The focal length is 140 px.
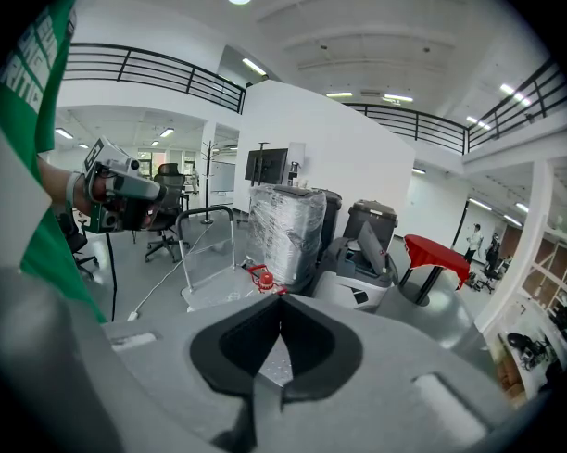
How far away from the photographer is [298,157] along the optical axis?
217.8 centimetres

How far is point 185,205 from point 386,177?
4.413 m

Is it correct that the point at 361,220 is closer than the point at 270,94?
Yes

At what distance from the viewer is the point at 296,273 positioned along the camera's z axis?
1.210m

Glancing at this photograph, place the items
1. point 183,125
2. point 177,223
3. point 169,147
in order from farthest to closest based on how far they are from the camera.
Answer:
point 169,147
point 183,125
point 177,223

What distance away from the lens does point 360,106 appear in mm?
2867

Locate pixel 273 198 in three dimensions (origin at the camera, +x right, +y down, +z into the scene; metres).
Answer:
(-0.080, -0.229, 1.141)

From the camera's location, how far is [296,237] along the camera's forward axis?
3.738 ft

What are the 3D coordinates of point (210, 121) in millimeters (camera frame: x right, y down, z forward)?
(-1702, -2463, 2608)

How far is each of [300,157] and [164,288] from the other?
2563mm

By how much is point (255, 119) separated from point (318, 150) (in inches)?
77.47

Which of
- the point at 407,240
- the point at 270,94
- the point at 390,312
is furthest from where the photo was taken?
the point at 270,94

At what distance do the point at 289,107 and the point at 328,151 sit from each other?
53.40 inches

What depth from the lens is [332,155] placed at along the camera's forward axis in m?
2.248

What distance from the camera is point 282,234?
1.161 metres

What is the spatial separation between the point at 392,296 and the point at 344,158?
2229mm

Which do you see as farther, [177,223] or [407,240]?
[407,240]

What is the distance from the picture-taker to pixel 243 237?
2555 mm

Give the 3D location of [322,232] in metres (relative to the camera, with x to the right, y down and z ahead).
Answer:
(0.533, 0.076, 1.867)

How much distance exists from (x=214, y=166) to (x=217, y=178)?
14.15 inches

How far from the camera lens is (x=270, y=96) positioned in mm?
2590

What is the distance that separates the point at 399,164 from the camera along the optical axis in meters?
1.708

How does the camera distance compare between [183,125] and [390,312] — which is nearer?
[390,312]
